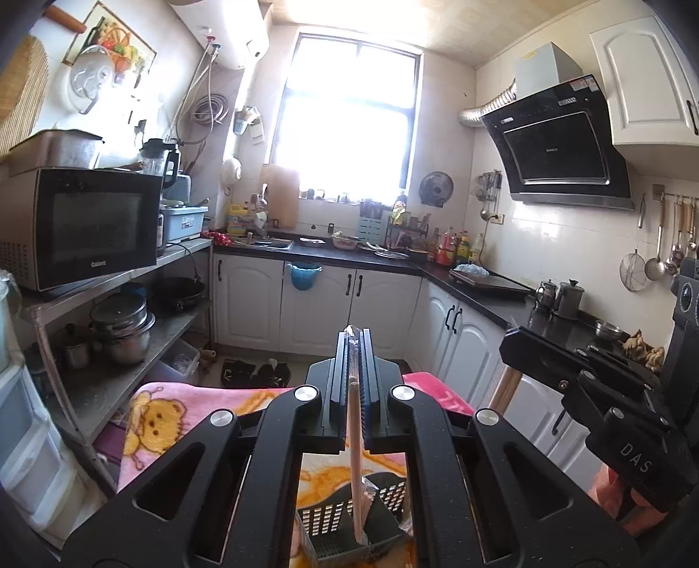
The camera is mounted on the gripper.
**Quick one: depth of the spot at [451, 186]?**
201.1 centimeters

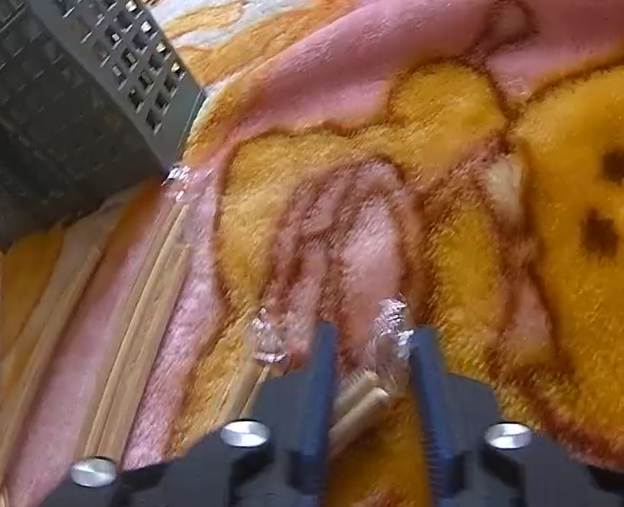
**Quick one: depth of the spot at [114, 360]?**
17.9 centimeters

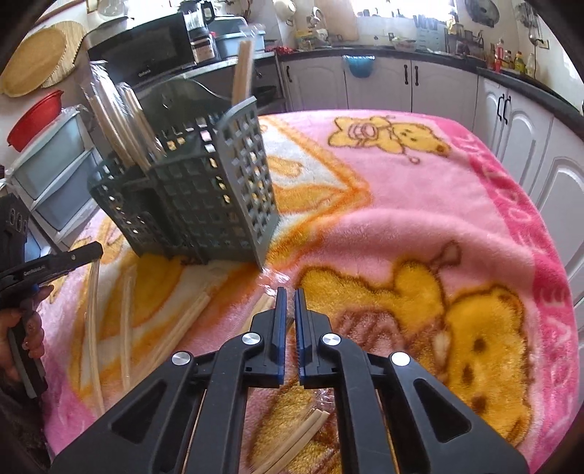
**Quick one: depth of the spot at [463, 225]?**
15.8 centimeters

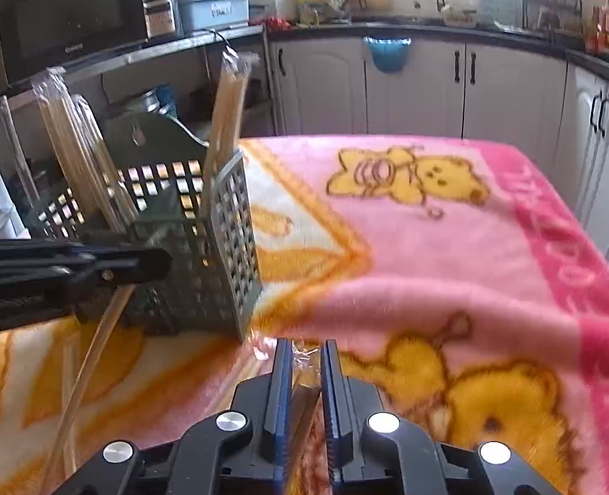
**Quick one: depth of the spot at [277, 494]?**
6.4 centimeters

